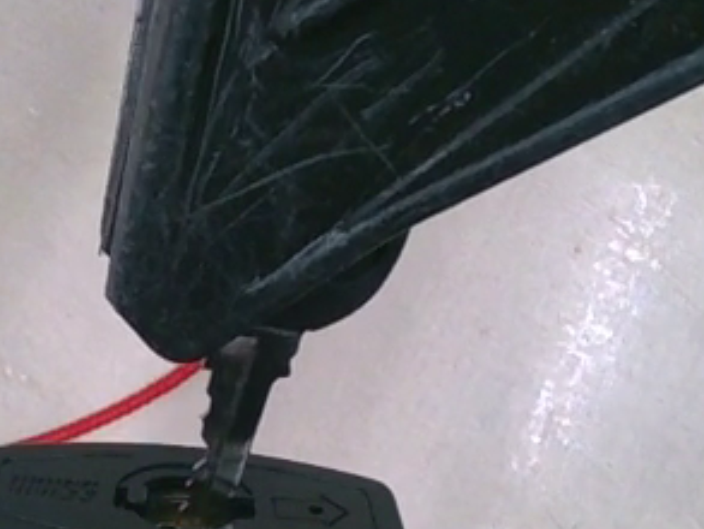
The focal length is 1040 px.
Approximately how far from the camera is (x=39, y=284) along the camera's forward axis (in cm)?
34.0

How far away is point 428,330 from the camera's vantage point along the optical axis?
358 mm

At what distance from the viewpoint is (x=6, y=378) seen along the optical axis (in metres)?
0.34

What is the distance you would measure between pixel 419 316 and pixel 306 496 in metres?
0.23

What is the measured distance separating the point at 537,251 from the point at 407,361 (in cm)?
5.9

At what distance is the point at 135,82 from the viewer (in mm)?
102

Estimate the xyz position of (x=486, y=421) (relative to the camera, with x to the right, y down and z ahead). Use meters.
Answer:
(0.045, 0.054, 0.357)

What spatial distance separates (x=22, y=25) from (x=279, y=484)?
26.2 centimetres

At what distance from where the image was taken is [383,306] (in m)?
0.36

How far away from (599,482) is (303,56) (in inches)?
11.51

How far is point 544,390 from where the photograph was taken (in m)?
0.36

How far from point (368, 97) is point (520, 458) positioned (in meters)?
0.27

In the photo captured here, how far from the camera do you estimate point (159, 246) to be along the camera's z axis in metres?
0.10

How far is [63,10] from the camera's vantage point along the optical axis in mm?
352

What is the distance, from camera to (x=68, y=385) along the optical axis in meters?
0.34

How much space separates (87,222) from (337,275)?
248 millimetres

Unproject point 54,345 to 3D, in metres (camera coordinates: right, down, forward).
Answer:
(-0.100, 0.027, 0.338)

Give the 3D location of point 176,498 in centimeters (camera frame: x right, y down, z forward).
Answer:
(-2.2, 3.0, 12.7)
